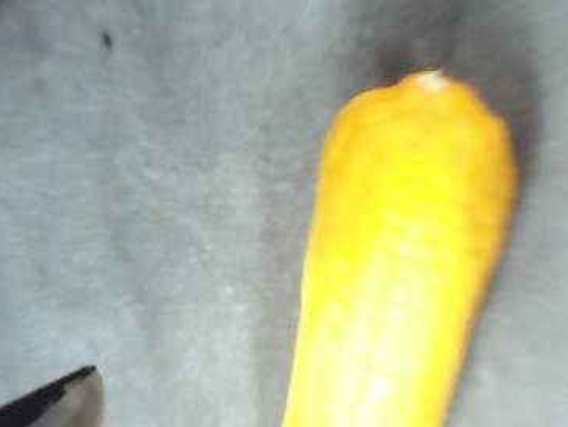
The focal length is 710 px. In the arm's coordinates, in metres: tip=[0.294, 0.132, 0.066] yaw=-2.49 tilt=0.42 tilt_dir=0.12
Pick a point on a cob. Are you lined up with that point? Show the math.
Cob: pixel (389, 330)
Where the gripper would land: (404, 347)
Offset right in the image ~ -0.003 m
Offset up in the image ~ 0.004 m
Image right, in the arm's axes = (cos(yaw), sin(yaw)) = (cos(-2.49), sin(-2.49)) = (-0.795, -0.606)
Image up, in the arm's axes = (-sin(yaw), cos(yaw)) = (0.606, -0.795)
Move = offset right * image right + offset up * image up = -0.003 * (-0.795, -0.606) + 0.004 * (0.606, -0.795) = (0.005, -0.001) m
Target = tip + move = (0.294, 0.132) + (0.005, -0.001) = (0.299, 0.131) m
Distance to move = sqrt(0.005**2 + (-0.001)**2) = 0.005 m
Lined up (within 0.02 m)? 0.005 < 0.02, so yes
